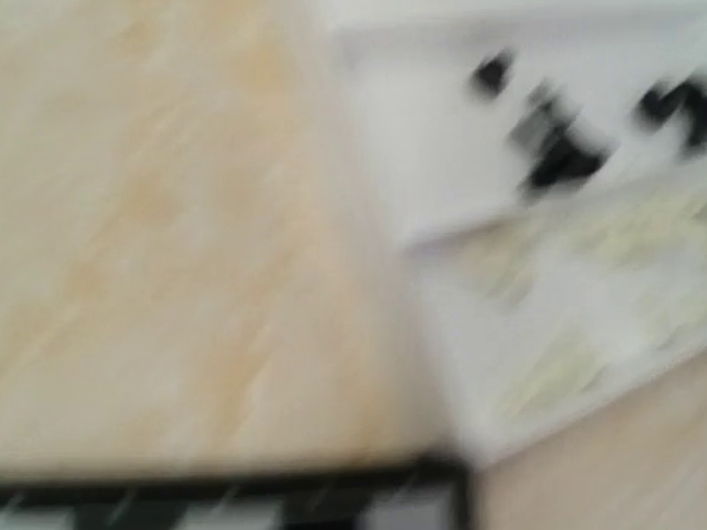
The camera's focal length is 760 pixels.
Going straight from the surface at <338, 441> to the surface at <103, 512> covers 9 cm.
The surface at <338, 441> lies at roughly 26 cm from the camera.
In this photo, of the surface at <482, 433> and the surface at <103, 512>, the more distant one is the surface at <482, 433>.
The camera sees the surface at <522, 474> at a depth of 29 cm.
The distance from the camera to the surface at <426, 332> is 27 cm.
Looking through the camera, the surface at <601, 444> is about 31 cm away.
